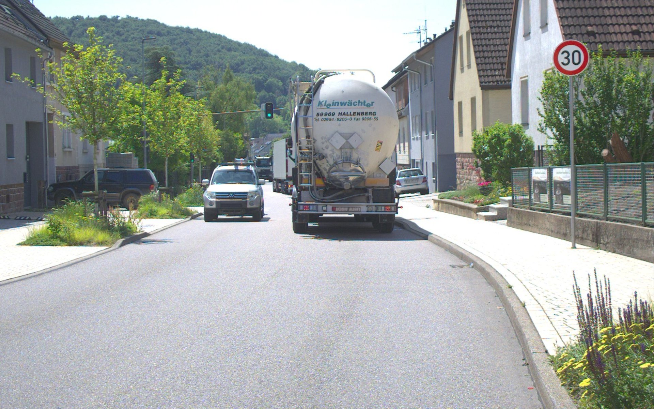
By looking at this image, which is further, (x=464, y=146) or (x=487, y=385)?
(x=464, y=146)

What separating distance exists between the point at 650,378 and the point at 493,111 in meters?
39.1

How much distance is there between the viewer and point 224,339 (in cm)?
1045

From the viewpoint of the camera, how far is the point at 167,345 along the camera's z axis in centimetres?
1012

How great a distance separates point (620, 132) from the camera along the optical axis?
26256mm

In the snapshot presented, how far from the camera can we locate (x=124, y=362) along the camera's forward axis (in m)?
9.24

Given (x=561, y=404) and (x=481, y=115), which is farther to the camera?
(x=481, y=115)

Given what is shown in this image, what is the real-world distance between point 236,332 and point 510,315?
3182 mm

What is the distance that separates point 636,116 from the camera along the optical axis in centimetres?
2610

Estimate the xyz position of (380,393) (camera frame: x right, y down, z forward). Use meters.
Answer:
(0.39, 1.32, 8.04)

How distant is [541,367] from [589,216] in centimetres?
1219

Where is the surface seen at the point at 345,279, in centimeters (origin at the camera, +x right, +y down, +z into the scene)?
(28, 110, 1624)

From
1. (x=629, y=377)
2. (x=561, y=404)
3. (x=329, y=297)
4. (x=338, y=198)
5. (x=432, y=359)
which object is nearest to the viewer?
(x=629, y=377)

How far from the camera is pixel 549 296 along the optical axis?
1303 cm

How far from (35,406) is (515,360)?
3910 millimetres

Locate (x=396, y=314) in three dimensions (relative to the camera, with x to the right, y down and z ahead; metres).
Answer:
(0.77, 1.21, 12.54)

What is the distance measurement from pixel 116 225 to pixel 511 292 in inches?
547

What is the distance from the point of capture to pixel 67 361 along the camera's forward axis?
9398mm

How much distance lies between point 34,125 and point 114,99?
66.0 feet

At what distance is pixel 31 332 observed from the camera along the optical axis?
11002 mm

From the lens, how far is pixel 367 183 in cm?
2690

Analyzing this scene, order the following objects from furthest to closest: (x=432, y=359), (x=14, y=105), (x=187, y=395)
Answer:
1. (x=14, y=105)
2. (x=432, y=359)
3. (x=187, y=395)

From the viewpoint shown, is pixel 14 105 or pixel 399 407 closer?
pixel 399 407
